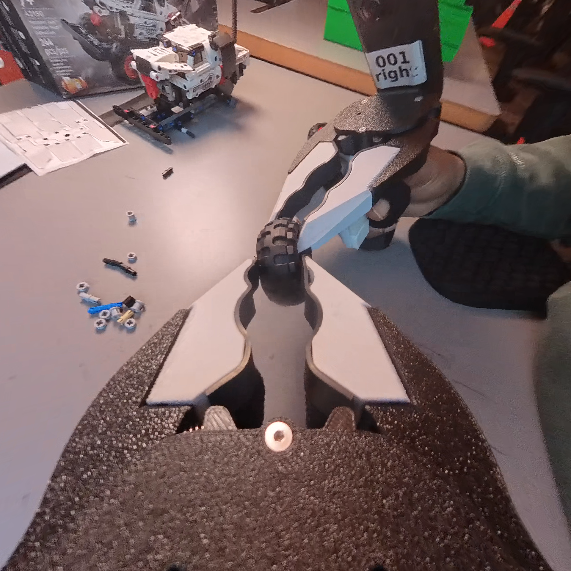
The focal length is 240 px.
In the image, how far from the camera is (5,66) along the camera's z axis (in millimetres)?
1200

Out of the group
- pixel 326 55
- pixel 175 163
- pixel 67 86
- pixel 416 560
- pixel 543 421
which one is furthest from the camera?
pixel 326 55

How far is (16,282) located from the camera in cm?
19.9

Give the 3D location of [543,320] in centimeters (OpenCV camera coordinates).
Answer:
(27.7, 3.8, 25.7)

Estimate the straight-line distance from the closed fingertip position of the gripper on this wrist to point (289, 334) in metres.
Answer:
0.081

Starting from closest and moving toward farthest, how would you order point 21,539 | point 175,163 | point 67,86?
point 21,539, point 175,163, point 67,86

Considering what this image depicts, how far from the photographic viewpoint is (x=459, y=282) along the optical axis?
0.246m

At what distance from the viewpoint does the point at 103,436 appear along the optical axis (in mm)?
55

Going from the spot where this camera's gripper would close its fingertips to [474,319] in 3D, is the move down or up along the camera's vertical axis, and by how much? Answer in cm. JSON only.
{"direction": "down", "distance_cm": 5.0}

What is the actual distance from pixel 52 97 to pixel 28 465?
458mm

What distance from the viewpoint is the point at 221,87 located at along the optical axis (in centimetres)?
36.8

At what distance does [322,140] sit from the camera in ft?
0.645

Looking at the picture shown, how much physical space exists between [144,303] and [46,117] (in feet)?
1.020

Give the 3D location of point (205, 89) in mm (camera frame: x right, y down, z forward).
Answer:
(-111, -271, 332)

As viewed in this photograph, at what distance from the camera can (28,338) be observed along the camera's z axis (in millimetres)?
179

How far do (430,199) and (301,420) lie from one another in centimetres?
22.7

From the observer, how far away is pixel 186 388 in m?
0.066

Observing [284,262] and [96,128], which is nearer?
[284,262]

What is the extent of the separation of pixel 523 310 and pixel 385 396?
30.2 centimetres

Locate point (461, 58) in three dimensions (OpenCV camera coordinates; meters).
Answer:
(0.481, -0.621, 0.654)

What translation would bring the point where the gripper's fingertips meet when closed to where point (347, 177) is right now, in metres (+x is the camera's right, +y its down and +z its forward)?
(0.041, -0.057, 0.007)

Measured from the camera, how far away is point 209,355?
75 mm

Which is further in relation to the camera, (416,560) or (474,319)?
(474,319)

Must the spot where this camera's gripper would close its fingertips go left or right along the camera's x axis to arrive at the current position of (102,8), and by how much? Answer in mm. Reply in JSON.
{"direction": "left", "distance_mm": 234}

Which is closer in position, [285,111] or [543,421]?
[543,421]

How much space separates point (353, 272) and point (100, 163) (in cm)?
32.4

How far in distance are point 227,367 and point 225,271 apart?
0.172 metres
